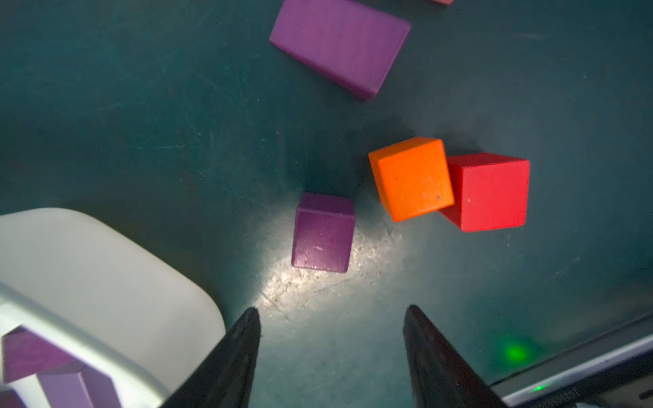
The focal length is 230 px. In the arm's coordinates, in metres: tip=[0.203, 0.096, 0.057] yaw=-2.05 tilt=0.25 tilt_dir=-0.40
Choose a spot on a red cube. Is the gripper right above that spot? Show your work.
Red cube: at (488, 191)
Going straight down, the gripper lands at: (329, 261)
Error right in the picture ≈ 0.072 m
Error up in the picture ≈ 0.049 m
Picture right, in the arm's axes = (cos(yaw), sin(yaw)) = (cos(-2.05), sin(-2.05)) = (-0.461, -0.887)
Picture up, in the arm's axes = (-sin(yaw), cos(yaw)) = (0.887, -0.461)
Move = error right × picture right + error up × picture up = 0.072 × (-0.461, -0.887) + 0.049 × (0.887, -0.461) = (0.010, -0.086) m
New position = tip + move = (0.203, 0.096) + (0.010, -0.086) = (0.213, 0.010) m
Distance to move = √(0.010² + (-0.086)²) = 0.087 m
Lined up (within 0.02 m)? 0.087 ≥ 0.02, so no
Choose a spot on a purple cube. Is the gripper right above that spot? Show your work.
Purple cube: at (323, 233)
Going straight down, the gripper lands at: (329, 261)
Error right in the picture ≈ -0.003 m
Error up in the picture ≈ 0.029 m
Picture right, in the arm's axes = (cos(yaw), sin(yaw)) = (cos(-2.05), sin(-2.05)) = (-0.461, -0.887)
Picture up, in the arm's axes = (-sin(yaw), cos(yaw)) = (0.887, -0.461)
Move = error right × picture right + error up × picture up = -0.003 × (-0.461, -0.887) + 0.029 × (0.887, -0.461) = (0.027, -0.011) m
New position = tip + move = (0.203, 0.096) + (0.027, -0.011) = (0.230, 0.085) m
Distance to move = √(0.027² + (-0.011)²) = 0.029 m
Lined up (within 0.02 m)? 0.029 ≥ 0.02, so no
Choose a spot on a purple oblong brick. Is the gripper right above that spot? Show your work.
Purple oblong brick: at (339, 46)
Going straight down, the gripper lands at: (329, 261)
Error right in the picture ≈ 0.004 m
Error up in the picture ≈ 0.108 m
Picture right, in the arm's axes = (cos(yaw), sin(yaw)) = (cos(-2.05), sin(-2.05)) = (-0.461, -0.887)
Picture up, in the arm's axes = (-sin(yaw), cos(yaw)) = (0.887, -0.461)
Move = error right × picture right + error up × picture up = 0.004 × (-0.461, -0.887) + 0.108 × (0.887, -0.461) = (0.094, -0.053) m
New position = tip + move = (0.203, 0.096) + (0.094, -0.053) = (0.297, 0.043) m
Distance to move = √(0.094² + (-0.053)²) = 0.108 m
Lined up (within 0.02 m)? 0.108 ≥ 0.02, so no
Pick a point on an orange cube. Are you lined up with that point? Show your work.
Orange cube: at (412, 179)
Going straight down, the gripper lands at: (329, 261)
Error right in the picture ≈ 0.038 m
Error up in the picture ≈ 0.053 m
Picture right, in the arm's axes = (cos(yaw), sin(yaw)) = (cos(-2.05), sin(-2.05)) = (-0.461, -0.887)
Picture up, in the arm's axes = (-sin(yaw), cos(yaw)) = (0.887, -0.461)
Move = error right × picture right + error up × picture up = 0.038 × (-0.461, -0.887) + 0.053 × (0.887, -0.461) = (0.029, -0.058) m
New position = tip + move = (0.203, 0.096) + (0.029, -0.058) = (0.232, 0.038) m
Distance to move = √(0.029² + (-0.058)²) = 0.065 m
Lined up (within 0.02 m)? 0.065 ≥ 0.02, so no
